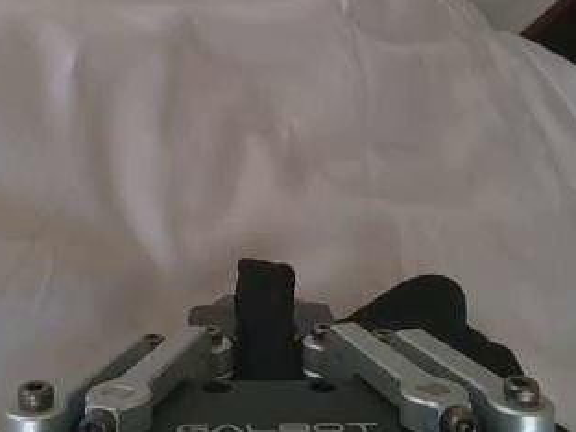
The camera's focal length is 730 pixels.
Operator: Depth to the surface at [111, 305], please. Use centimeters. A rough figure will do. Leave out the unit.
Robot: 18
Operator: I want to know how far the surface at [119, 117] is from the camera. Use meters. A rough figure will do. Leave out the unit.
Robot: 0.23
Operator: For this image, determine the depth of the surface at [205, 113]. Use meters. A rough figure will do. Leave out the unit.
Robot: 0.27
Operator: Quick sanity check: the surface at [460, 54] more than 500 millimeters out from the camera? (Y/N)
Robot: Y
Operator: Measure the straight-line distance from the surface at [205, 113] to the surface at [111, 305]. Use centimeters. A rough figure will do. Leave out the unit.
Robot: 11
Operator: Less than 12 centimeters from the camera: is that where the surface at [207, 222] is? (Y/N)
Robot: N
